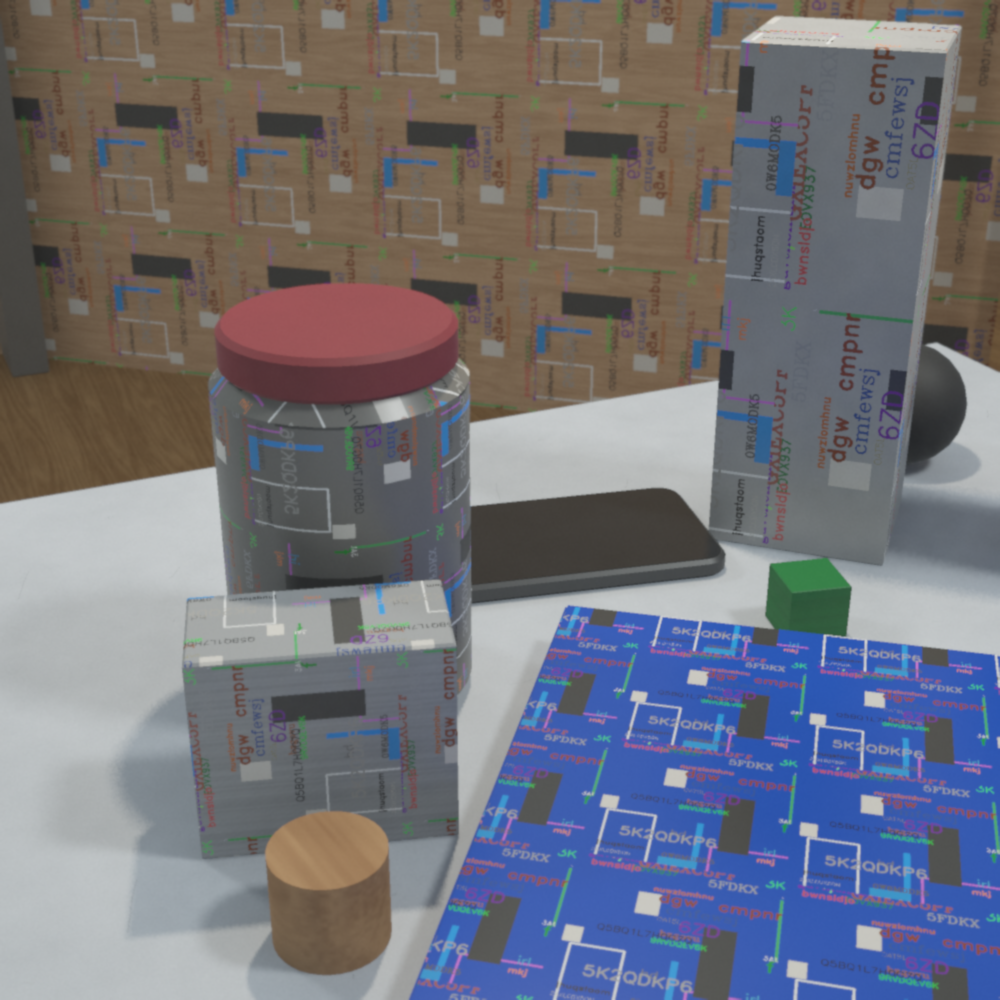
> Could you tell me the width of the cylinder at <329, 892> in cm?
3 cm.
> For the box at <321, 711> and the phone at <587, 544>, whose distance to the camera is larger?
The phone.
> What gripper opening do I need for the block at <808, 597> in cm?
3 cm.
> Range to the cylinder at <329, 892> in cm?
39 cm.
